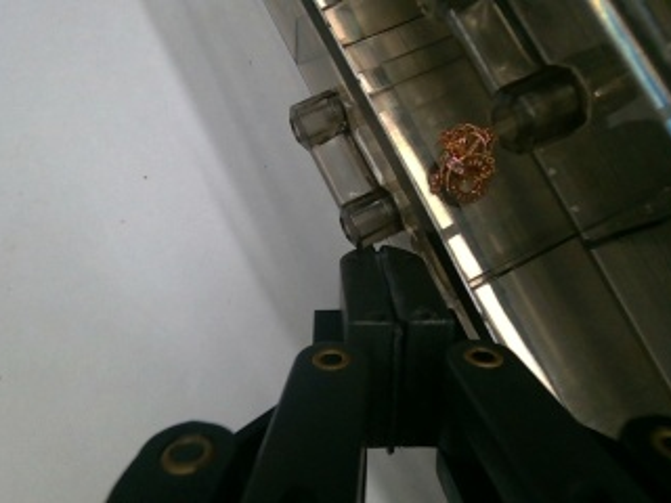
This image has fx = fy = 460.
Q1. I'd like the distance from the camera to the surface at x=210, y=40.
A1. 16.1cm.

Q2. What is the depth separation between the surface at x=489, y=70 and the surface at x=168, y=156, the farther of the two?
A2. 8.2cm.

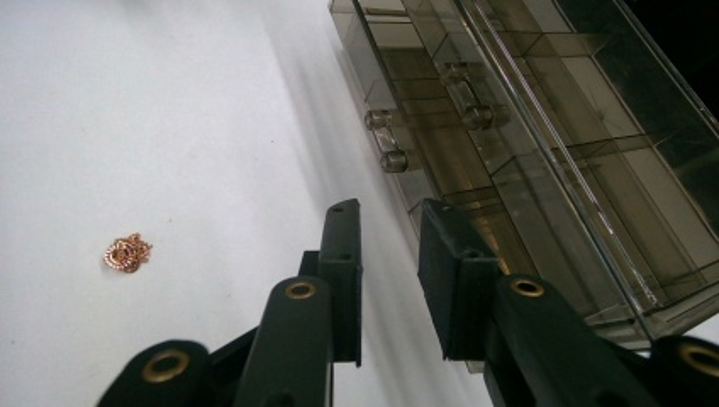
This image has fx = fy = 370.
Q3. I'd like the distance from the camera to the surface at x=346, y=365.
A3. 18.6cm.

